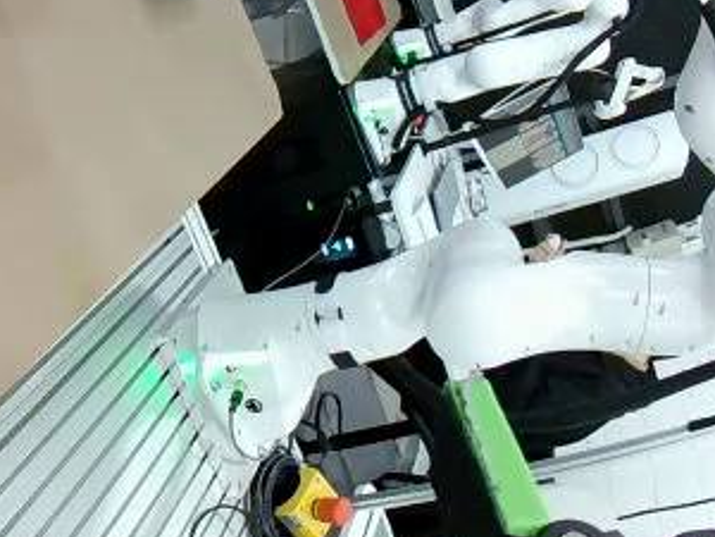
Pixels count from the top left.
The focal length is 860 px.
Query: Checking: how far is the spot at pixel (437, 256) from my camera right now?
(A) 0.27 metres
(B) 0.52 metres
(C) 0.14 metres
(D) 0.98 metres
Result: (D) 0.98 metres
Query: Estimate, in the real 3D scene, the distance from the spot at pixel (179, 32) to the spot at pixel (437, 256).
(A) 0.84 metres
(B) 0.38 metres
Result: (B) 0.38 metres
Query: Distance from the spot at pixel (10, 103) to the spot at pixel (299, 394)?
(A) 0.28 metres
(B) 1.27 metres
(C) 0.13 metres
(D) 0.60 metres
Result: (D) 0.60 metres
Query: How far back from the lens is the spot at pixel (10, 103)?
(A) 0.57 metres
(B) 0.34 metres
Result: (A) 0.57 metres
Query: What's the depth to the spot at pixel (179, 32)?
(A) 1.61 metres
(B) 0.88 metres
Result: (B) 0.88 metres
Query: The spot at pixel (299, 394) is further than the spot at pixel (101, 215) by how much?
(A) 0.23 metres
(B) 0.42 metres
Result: (B) 0.42 metres
